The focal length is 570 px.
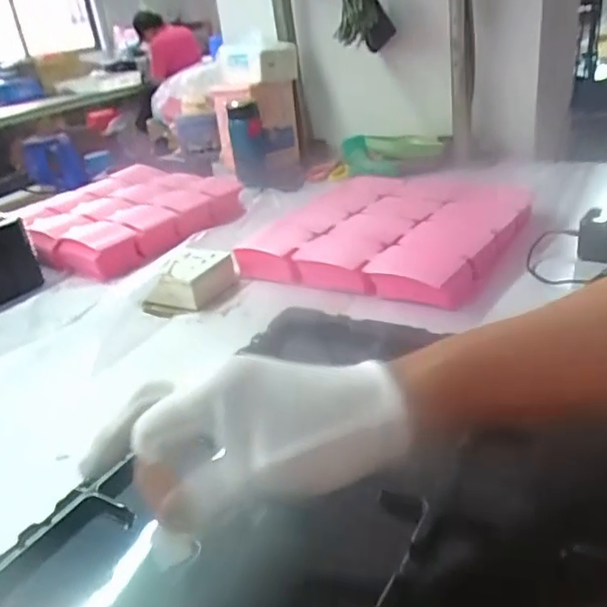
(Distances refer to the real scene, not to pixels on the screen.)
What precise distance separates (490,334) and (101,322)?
506 millimetres

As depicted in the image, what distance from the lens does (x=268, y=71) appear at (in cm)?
112.3

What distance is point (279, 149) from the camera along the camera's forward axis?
1.19m

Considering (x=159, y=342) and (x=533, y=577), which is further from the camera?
(x=159, y=342)

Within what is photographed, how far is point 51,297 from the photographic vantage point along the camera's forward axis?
2.568 feet

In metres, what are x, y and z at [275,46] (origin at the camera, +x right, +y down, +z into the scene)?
(-0.055, -0.513, 1.147)

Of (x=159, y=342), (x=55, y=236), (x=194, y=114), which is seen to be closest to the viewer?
(x=159, y=342)

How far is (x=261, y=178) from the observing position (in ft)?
4.10

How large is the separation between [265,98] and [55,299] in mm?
600

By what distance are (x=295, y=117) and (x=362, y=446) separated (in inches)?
42.44

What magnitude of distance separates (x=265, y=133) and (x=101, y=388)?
721mm

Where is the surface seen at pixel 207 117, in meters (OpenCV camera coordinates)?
(-0.230, -0.444, 1.371)

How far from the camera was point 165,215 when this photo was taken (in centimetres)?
91.6

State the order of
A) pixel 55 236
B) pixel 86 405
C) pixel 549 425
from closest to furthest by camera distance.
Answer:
pixel 549 425, pixel 86 405, pixel 55 236

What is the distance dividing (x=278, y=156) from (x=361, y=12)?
0.32 m

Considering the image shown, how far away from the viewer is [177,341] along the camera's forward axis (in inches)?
25.82

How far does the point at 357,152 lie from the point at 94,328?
2.082ft

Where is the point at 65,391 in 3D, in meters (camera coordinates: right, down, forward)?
(-0.250, 0.092, 0.601)

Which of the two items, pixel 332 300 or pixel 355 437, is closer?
pixel 355 437

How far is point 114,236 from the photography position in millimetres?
849

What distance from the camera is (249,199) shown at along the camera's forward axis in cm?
106.9

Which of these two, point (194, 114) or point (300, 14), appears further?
point (194, 114)

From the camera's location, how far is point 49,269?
34.36 inches
